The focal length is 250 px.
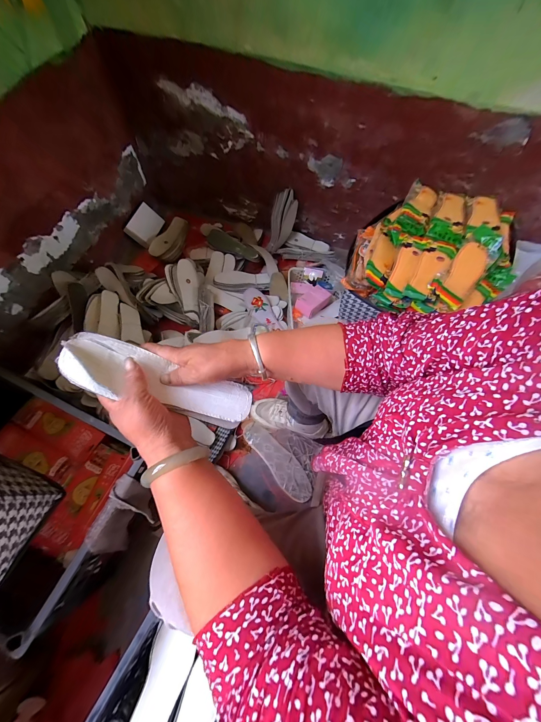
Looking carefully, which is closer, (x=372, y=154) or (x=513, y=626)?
(x=513, y=626)

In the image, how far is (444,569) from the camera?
6.11 inches

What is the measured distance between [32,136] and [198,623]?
41.30 inches

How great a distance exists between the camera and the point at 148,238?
105.3cm

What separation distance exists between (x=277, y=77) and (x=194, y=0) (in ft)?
0.84

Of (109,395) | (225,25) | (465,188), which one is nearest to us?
(109,395)

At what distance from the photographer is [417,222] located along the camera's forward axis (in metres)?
0.65

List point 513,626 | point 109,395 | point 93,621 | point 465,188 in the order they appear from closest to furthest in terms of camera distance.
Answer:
1. point 513,626
2. point 109,395
3. point 93,621
4. point 465,188

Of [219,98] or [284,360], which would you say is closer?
[284,360]

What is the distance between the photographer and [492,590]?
133 mm

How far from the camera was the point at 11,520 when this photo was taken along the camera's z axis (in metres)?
0.38

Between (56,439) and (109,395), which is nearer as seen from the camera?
(109,395)

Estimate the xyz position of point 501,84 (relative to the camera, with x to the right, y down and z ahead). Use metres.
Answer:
(0.597, -0.715, 0.651)

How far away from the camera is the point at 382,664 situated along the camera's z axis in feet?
0.51

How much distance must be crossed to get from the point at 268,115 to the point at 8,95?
659mm

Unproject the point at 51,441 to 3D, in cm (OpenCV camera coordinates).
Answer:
(-59.2, 21.7, 68.0)

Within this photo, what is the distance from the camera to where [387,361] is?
317 millimetres

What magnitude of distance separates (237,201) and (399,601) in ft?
4.12

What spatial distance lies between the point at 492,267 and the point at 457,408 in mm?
580

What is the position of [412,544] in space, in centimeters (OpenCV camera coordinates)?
(10.1, 13.0, 17.9)

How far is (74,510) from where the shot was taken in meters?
0.63

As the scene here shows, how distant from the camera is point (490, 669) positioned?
0.12 metres

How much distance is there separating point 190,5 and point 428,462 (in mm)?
1157
